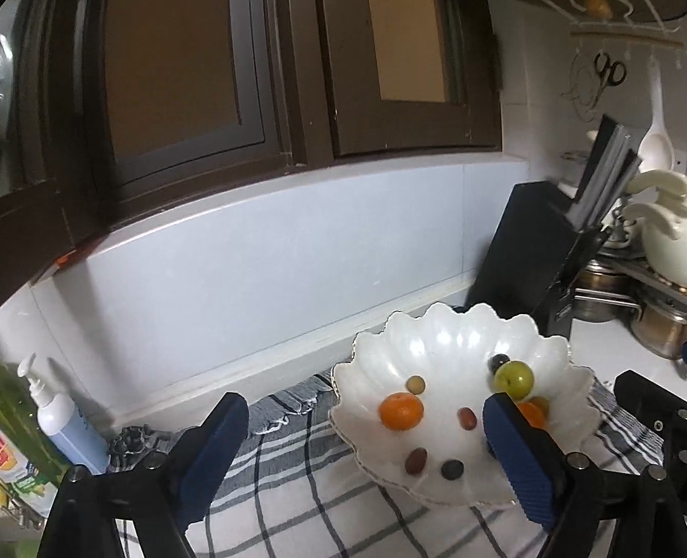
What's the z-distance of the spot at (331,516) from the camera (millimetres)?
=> Close to 234 mm.
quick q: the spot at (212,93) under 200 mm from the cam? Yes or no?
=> No
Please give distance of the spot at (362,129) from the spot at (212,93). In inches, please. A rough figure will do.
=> Somewhere around 9 in.
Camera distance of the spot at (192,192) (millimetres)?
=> 381 mm.
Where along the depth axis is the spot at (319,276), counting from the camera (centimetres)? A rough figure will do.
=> 39 cm or so.
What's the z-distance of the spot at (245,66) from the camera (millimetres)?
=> About 376 mm from the camera.
